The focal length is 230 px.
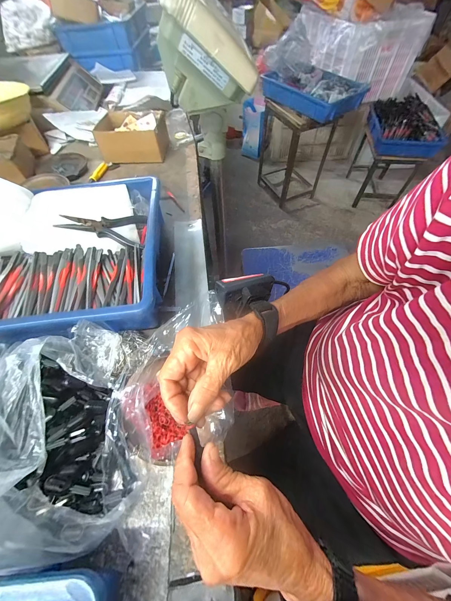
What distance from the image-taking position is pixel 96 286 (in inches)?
12.68

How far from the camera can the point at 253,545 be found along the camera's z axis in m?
0.14

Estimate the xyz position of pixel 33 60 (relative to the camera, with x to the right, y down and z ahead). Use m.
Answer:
(-0.675, -0.845, 0.811)

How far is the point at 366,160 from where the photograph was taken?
1.45m

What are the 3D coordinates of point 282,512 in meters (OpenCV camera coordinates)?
(0.040, 0.148, 0.161)

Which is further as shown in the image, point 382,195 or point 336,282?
point 382,195

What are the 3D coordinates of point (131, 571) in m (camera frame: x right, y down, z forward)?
(-0.086, 0.250, 0.212)

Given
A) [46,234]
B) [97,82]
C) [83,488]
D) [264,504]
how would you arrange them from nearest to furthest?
[264,504] < [83,488] < [46,234] < [97,82]

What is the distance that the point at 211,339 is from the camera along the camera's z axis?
0.21m

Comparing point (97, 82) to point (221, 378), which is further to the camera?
point (97, 82)

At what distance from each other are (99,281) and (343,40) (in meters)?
1.71

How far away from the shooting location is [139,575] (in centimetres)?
21.1

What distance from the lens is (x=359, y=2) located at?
118.1 cm

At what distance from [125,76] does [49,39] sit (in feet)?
0.87

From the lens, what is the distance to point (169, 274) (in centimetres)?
38.5

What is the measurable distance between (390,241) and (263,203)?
4.554 ft

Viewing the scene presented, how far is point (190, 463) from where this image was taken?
0.543ft

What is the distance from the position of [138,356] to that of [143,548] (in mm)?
187

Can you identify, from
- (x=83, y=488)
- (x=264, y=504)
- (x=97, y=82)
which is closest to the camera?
(x=264, y=504)

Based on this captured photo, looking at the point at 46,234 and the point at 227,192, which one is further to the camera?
the point at 227,192

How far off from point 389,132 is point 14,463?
1.61 metres

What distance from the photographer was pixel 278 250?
110.9 cm

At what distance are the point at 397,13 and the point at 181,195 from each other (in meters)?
1.58
